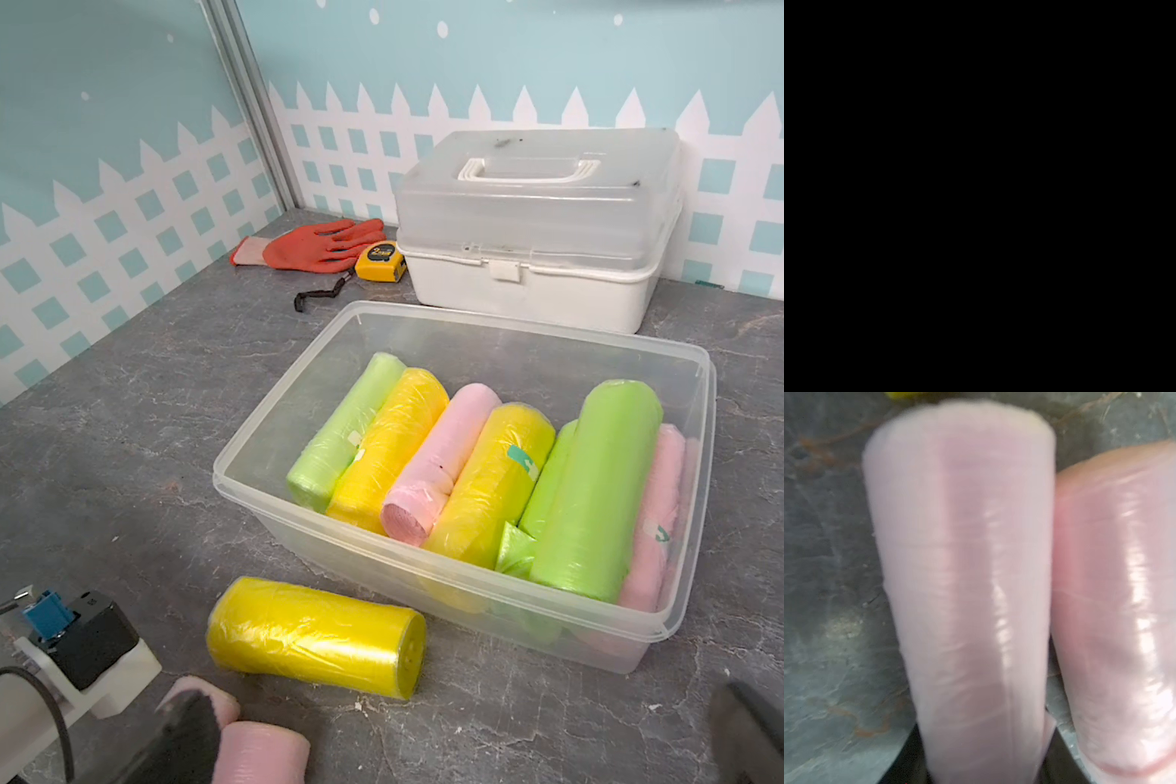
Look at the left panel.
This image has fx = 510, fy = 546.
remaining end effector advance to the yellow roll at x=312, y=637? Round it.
Approximately 0.16 m
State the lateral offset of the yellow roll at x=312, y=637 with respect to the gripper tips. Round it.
0.09 m to the left
